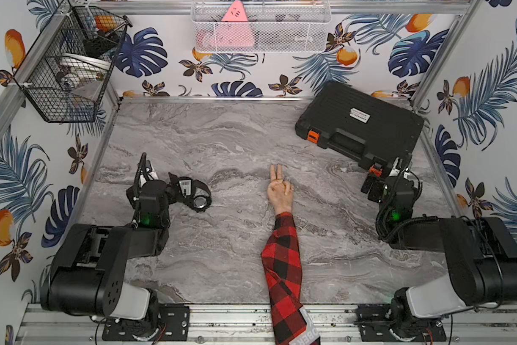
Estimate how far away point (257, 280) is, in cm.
82.8
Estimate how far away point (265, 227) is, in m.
0.917
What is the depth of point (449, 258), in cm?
50.2
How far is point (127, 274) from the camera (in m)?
0.835
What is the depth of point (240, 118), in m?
1.190
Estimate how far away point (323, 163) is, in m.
1.063
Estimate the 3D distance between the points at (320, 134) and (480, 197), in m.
0.494
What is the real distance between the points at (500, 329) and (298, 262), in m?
0.499
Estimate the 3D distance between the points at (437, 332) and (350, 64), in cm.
83.8
